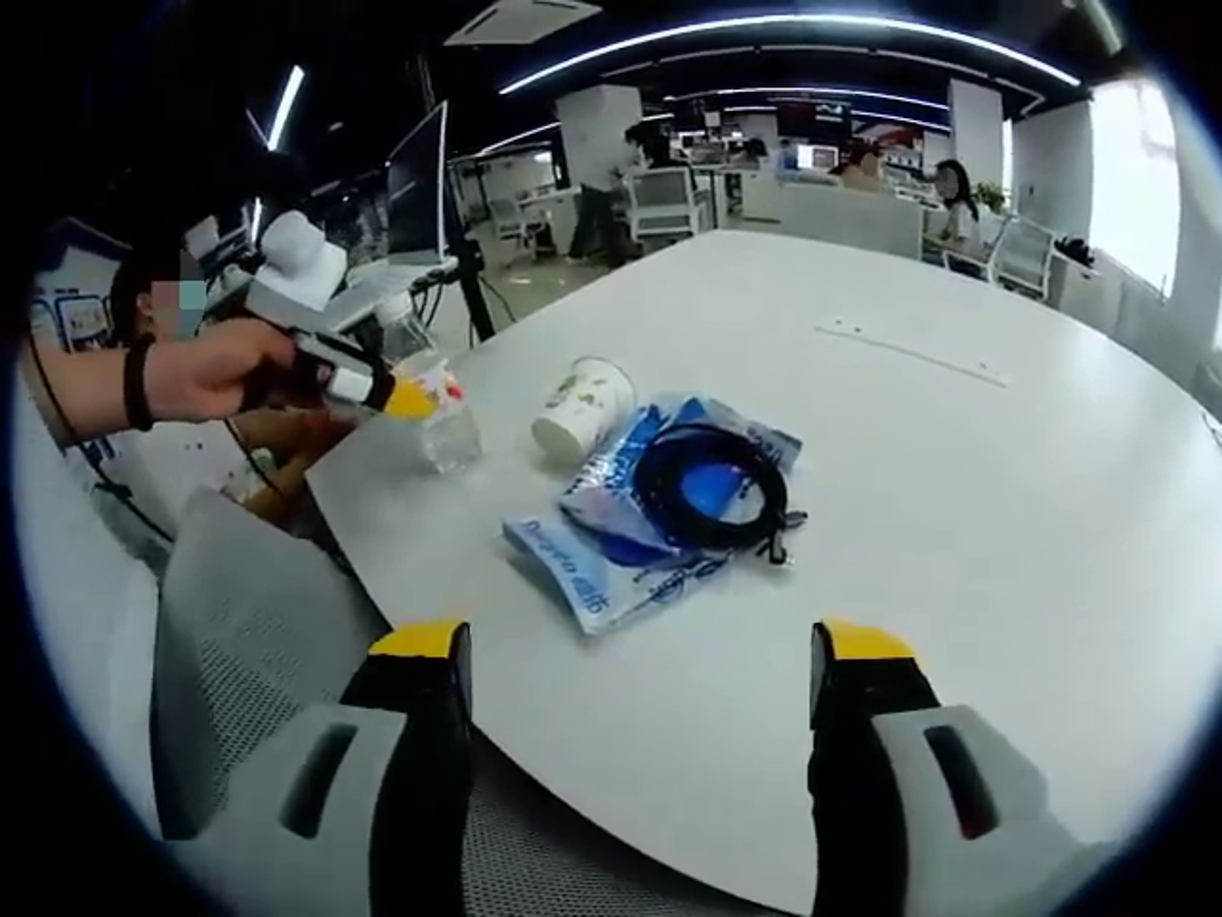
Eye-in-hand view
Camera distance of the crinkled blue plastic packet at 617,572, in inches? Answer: 10.0 inches
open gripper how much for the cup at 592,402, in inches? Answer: 2.3 inches
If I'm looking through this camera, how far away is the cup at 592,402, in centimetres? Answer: 33.3 centimetres
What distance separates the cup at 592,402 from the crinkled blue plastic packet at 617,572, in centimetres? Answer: 14.4 centimetres
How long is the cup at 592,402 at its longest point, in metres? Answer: 0.094 metres
